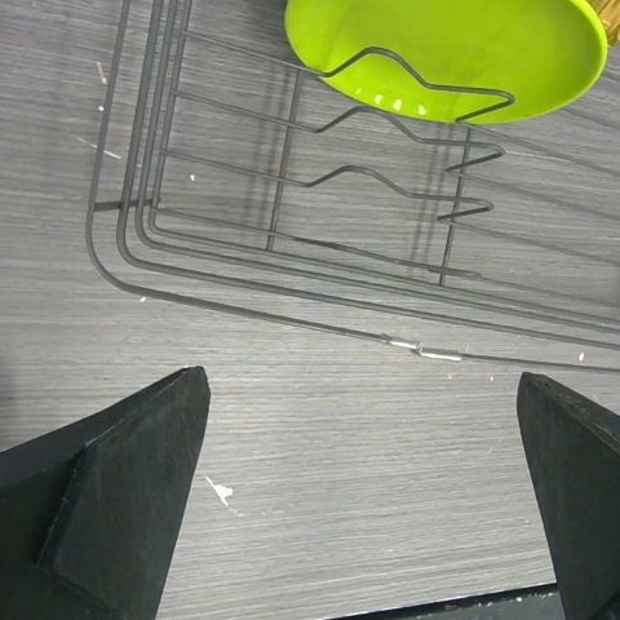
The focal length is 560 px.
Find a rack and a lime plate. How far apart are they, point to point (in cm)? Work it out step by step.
Rack: pixel (444, 353), depth ≈ 38.3 cm
Lime plate: pixel (444, 44), depth ≈ 26.8 cm
Difference in the image plane ≈ 15.8 cm
Depth difference = 38.3 - 26.8 = 11.5 cm
Straight-line distance = √(difference in the image plane² + depth difference²) = √(15.8² + 11.5²) = 19.5 cm
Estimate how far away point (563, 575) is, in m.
0.114
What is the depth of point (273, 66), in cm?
31.6
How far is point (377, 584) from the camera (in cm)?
39.4
